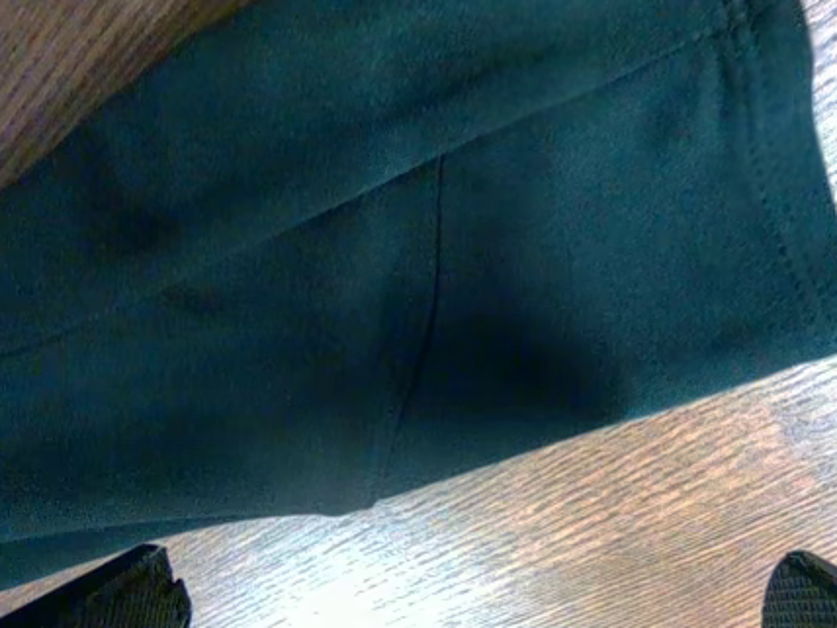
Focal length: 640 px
Q1. If we only count the gripper's forward direction, how far is the black cloth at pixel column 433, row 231 from the fingertips? Answer in m.
A1. 0.06 meters

Q2. how much do we translate the arm in the plane perpendicular to the gripper's axis to target the black cloth
Answer in m.
A2. left 0.01 meters / up 0.04 meters

